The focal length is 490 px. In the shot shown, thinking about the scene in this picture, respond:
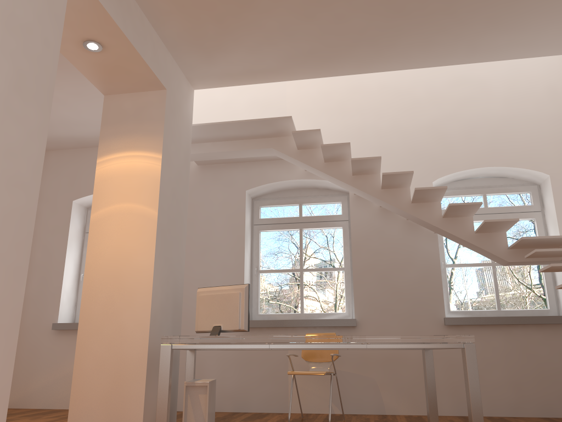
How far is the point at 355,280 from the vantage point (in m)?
5.65

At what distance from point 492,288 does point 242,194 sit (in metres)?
4.09

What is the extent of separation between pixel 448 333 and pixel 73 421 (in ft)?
12.4

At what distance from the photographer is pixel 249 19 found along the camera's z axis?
4.20m

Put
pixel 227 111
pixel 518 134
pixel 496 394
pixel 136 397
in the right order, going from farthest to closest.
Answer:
pixel 227 111, pixel 518 134, pixel 496 394, pixel 136 397

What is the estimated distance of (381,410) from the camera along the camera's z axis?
17.1ft

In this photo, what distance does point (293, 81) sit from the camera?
257 inches

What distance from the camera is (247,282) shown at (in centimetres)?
605

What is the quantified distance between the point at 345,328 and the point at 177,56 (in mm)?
3412

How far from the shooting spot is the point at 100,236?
13.9ft

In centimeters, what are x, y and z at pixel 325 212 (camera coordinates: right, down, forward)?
(74, 2, 813)

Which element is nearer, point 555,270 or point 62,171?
point 555,270

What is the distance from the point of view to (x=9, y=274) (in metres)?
2.41

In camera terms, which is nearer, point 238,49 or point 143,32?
point 143,32

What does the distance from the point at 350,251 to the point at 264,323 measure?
4.66 ft

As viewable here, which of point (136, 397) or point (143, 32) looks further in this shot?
point (143, 32)

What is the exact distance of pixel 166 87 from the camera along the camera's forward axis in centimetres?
453

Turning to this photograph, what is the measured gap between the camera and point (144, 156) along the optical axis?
4382 mm

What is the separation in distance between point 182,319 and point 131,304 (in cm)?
194

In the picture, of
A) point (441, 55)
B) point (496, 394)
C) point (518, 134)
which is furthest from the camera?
point (518, 134)

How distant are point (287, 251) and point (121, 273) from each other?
4210 mm

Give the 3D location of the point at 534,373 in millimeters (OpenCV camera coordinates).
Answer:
(2639, 1690, 5071)

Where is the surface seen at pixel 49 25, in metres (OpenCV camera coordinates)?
(-1.35, -1.08, 2.83)
